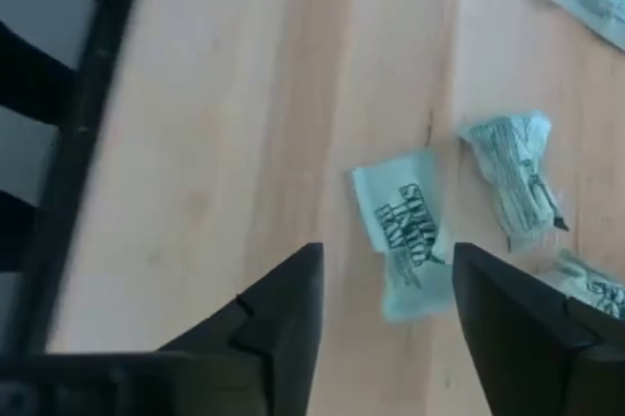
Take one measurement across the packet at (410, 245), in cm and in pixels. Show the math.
Real size ≈ 5.6 cm
Opposite edges: (391, 160), (426, 315)
Size in the image = √((426 - 391)² + (315 - 160)²) = 159 px
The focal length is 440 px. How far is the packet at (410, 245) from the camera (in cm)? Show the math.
Depth = focal length × real size / size in the image = 440 × 5.6 / 159 = 15.5 cm
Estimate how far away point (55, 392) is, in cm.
3.5
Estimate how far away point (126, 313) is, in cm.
16.1
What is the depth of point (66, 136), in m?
0.179
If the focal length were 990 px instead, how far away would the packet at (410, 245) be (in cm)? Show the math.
Depth = focal length × real size / size in the image = 990 × 5.6 / 159 = 34.9 cm
